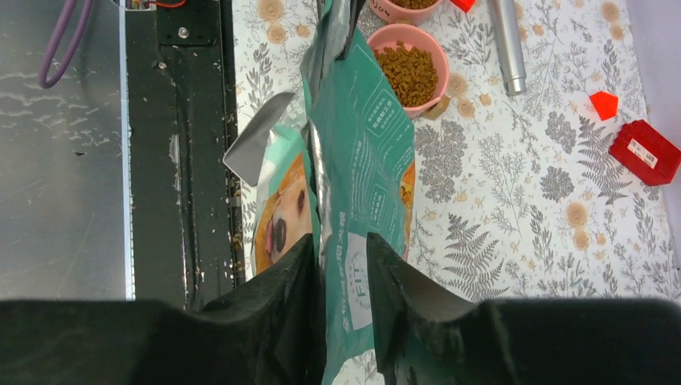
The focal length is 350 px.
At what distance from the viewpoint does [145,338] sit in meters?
0.03

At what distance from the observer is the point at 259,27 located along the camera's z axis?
0.50 meters

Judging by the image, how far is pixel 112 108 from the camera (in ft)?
1.47

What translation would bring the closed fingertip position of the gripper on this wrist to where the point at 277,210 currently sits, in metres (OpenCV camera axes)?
(-0.047, -0.008, 0.102)

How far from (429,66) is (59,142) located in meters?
0.50

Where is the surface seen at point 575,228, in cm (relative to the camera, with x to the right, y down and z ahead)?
(37.4, 5.3, 55.6)

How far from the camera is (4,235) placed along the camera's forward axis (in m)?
0.41

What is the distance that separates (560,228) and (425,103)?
12.18 inches

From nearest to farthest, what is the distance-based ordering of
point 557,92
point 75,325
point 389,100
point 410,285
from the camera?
1. point 75,325
2. point 410,285
3. point 389,100
4. point 557,92

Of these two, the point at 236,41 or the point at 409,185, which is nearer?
the point at 409,185

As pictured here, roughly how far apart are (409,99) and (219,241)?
32.2 cm

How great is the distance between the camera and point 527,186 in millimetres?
550

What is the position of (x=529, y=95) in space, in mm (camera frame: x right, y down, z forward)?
(308, -169, 572)

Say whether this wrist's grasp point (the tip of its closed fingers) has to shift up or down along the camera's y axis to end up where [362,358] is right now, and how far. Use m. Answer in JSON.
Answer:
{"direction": "down", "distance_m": 0.201}

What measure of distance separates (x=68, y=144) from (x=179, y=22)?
0.22 m

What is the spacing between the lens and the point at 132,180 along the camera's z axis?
442 millimetres

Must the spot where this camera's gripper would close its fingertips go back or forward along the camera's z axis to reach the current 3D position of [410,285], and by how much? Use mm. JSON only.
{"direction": "back", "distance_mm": 63}

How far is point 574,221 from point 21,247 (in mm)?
775

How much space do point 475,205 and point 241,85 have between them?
0.39m

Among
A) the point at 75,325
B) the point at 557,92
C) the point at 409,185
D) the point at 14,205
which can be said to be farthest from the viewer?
the point at 557,92

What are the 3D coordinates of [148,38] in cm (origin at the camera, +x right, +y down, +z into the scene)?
(-26.6, -21.6, 46.9)

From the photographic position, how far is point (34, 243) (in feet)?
1.36

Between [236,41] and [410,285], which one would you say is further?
[236,41]

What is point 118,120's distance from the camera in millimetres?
449

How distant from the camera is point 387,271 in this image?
99mm

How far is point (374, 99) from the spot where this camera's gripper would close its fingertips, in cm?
12.8

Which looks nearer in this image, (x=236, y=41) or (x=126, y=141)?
(x=126, y=141)
